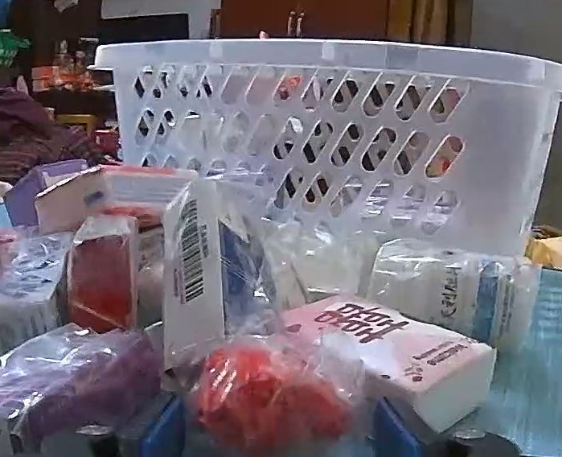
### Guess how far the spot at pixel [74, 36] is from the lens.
323.5 cm

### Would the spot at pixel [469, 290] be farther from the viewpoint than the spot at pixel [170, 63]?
Nope

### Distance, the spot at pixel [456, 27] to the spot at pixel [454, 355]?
274.3 cm

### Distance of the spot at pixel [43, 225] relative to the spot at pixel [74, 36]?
334.4 cm

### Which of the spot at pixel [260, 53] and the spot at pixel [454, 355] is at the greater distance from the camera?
The spot at pixel [260, 53]

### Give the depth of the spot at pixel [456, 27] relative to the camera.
262.6 cm

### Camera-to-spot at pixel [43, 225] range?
27.8 cm

